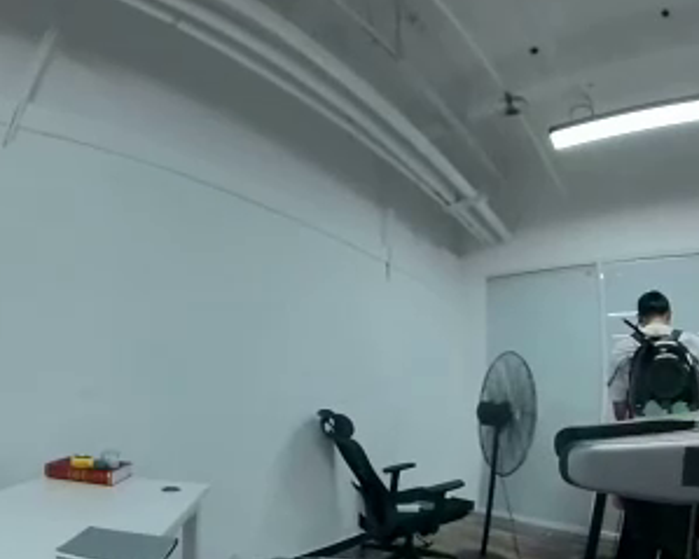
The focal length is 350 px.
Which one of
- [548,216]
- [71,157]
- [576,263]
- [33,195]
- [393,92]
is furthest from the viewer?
[548,216]

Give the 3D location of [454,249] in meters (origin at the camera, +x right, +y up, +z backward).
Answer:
(1.167, 0.360, -4.016)

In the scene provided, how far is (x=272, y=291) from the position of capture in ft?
6.656

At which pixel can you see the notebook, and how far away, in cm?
(118,548), 49.0 cm

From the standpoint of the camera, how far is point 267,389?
1.844 m

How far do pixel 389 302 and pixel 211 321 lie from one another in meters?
1.560

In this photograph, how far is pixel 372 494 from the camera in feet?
5.860

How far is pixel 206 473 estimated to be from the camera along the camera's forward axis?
145.3cm

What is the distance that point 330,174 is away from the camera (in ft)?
8.789

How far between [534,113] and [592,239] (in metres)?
1.297

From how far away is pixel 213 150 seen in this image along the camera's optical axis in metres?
1.950

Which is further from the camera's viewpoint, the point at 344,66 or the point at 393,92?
the point at 393,92

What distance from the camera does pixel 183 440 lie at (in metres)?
1.419

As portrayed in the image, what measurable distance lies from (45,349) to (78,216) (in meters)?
0.601

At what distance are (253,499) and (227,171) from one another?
1.860m

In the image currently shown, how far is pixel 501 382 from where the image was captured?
7.297 feet

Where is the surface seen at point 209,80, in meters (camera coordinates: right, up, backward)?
(-0.807, 1.261, -2.048)

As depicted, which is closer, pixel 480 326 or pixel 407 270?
pixel 407 270
